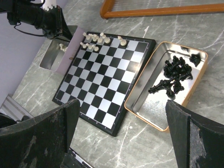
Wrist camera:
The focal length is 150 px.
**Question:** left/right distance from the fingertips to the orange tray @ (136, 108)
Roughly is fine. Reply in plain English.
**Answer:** Roughly 3 cm right for the orange tray @ (136, 108).

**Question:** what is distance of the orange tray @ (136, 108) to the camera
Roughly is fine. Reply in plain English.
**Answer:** 40 cm from the camera.

